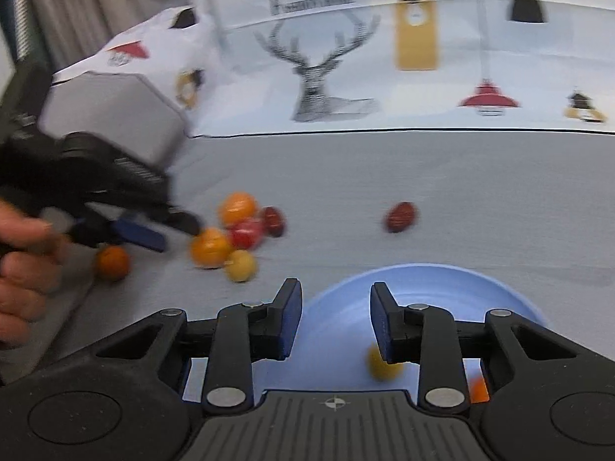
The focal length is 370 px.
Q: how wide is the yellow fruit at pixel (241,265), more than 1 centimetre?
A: yep
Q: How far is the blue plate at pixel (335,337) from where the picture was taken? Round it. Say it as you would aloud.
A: twenty-six centimetres
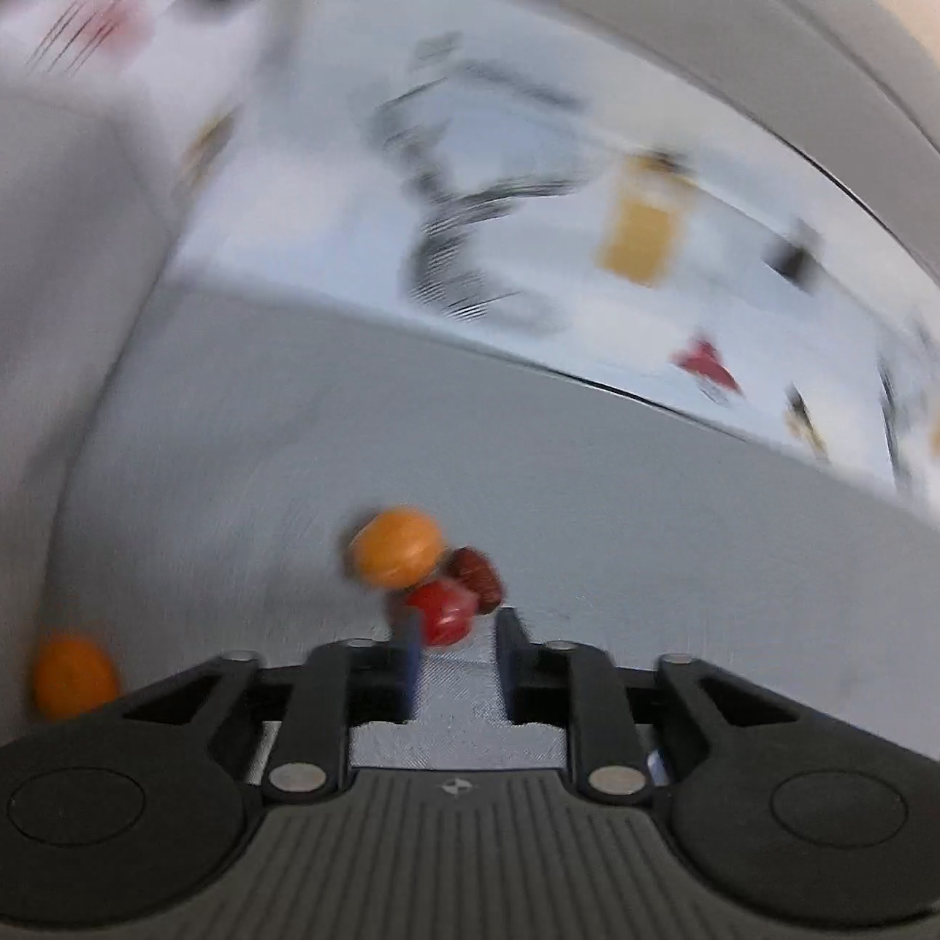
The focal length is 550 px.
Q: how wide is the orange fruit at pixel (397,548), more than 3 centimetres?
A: yep
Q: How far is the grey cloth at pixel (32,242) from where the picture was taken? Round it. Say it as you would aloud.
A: fourteen centimetres
